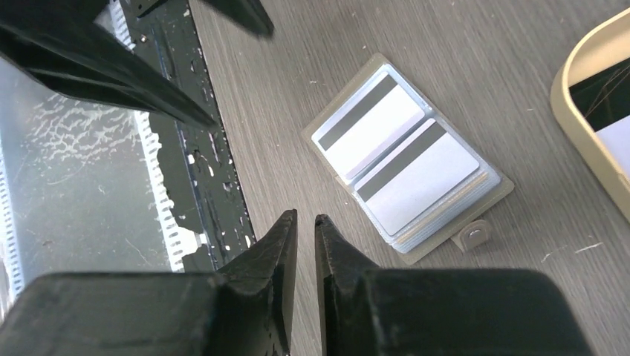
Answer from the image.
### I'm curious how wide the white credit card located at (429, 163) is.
5.3 cm

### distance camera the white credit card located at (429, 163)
24.9 cm

